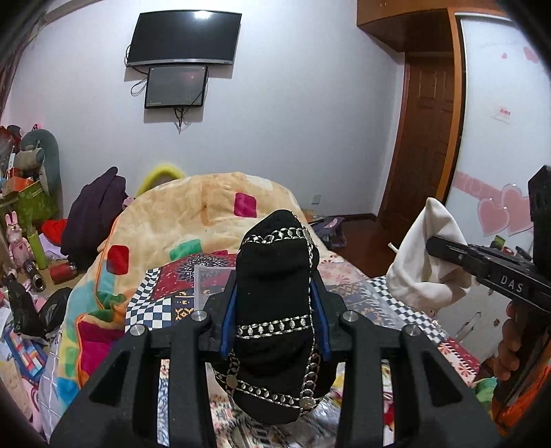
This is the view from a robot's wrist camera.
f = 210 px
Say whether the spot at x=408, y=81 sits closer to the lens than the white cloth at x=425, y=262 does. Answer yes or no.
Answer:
no
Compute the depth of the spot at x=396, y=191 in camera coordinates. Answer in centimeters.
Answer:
~197.2 centimeters
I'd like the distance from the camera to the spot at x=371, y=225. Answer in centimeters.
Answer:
~220.1 centimeters
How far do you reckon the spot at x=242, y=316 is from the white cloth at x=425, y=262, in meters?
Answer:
~0.168 meters
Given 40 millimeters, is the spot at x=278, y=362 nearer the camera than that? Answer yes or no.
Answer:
no
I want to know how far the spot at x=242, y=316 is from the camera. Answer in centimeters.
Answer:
~9.4 centimeters
